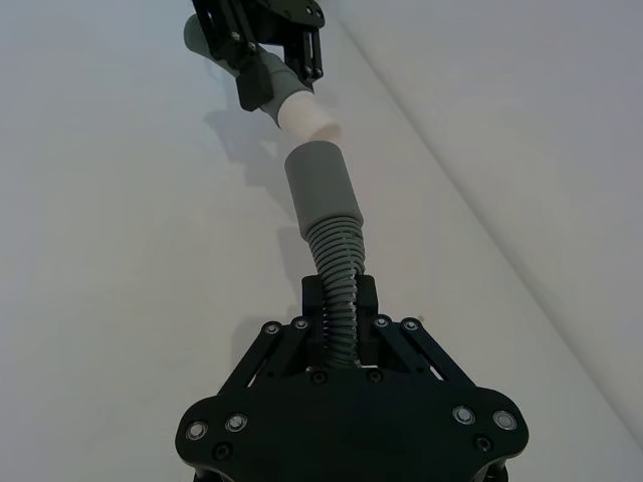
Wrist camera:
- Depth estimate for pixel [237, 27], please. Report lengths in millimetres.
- 212 mm
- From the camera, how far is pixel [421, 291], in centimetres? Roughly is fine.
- 37 cm
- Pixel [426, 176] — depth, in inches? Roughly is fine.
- 20 in
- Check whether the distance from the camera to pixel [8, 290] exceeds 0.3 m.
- No
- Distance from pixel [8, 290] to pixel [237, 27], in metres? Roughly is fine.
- 0.18 m
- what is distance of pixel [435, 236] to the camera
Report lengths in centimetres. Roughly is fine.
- 44 cm
